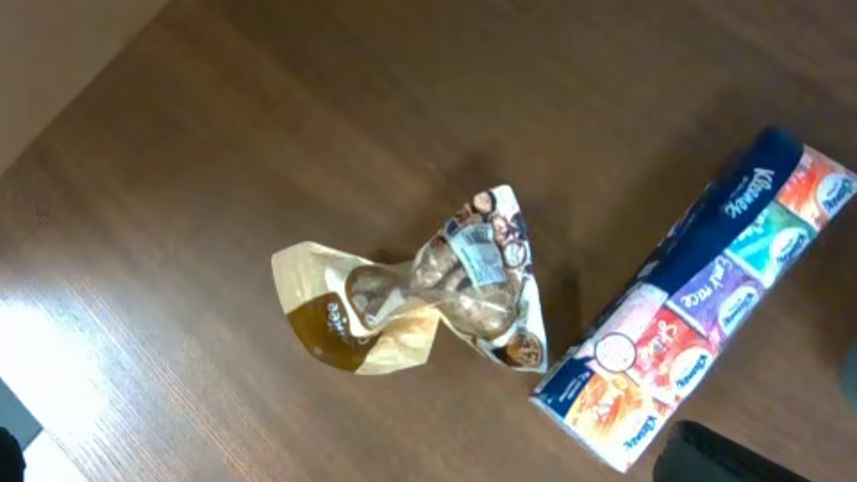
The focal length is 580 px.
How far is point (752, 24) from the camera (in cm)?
49.5
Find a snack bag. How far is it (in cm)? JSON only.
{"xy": [368, 307], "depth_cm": 43.8}
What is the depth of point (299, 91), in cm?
53.6
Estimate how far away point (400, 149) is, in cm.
51.1
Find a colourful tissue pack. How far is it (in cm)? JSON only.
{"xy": [613, 390], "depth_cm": 39.2}
